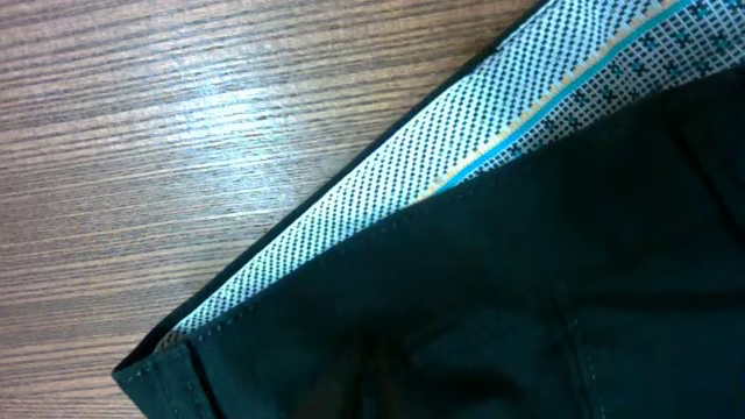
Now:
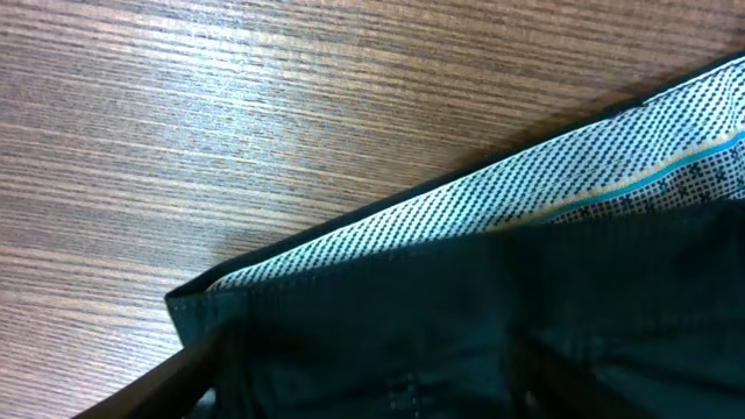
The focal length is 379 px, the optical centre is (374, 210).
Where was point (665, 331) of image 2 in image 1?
[615, 275]
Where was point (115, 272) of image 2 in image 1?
[95, 349]
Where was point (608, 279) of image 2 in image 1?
[533, 239]
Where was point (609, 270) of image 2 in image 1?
[530, 230]
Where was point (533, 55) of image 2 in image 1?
[378, 46]
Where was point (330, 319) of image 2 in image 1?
[278, 346]
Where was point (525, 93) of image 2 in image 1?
[384, 84]
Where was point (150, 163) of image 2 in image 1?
[90, 248]
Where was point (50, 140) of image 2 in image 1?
[9, 252]
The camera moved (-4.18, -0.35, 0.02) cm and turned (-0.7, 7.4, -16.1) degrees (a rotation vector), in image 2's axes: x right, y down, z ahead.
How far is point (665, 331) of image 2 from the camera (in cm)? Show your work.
In image 1: (615, 275)
Lens distortion: small
Corrected for the turn = (615, 275) rotated by (0.7, -7.4, 16.1) degrees = (527, 320)
Parallax in x = 527 - 665 = -138 px
Pixels from centre = 527 - 374 = 153 px
Depth = (focal length * move right - pixels from centre * move ahead) / parallax = (379 * (-4.18) - 153 * 0.02) / (-138) = (-1584.22 - 3.06) / (-138) = -1587.28 / (-138) = 11.5 cm
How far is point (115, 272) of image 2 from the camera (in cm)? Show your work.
In image 1: (95, 349)
Lens distortion: small
Corrected for the turn = (95, 349) rotated by (0.7, -7.4, 16.1) degrees = (-19, 261)
Parallax in x = -19 - 115 = -134 px
Pixels from centre = -19 - 374 = -393 px
Depth = (focal length * move right - pixels from centre * move ahead) / parallax = (379 * (-4.18) - (-393) * 0.02) / (-134) = (-1584.22 - (-7.86)) / (-134) = -1576.36 / (-134) = 11.8 cm
